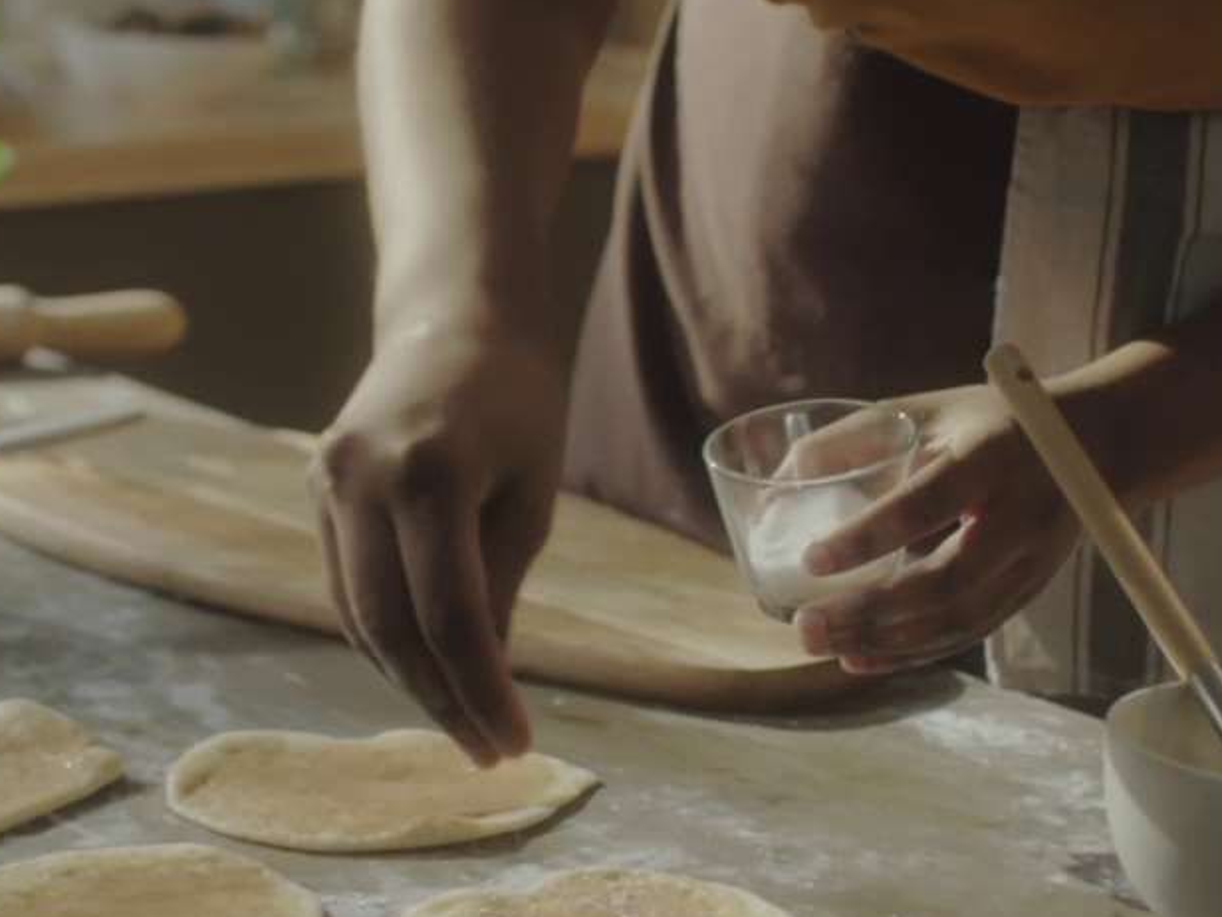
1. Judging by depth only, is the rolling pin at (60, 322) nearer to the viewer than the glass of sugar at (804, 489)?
No
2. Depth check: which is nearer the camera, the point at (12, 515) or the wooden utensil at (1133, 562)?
wooden utensil at (1133, 562)
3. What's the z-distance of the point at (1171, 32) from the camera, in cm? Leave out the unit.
136.4
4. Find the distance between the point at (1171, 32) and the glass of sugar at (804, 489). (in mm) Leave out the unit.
250
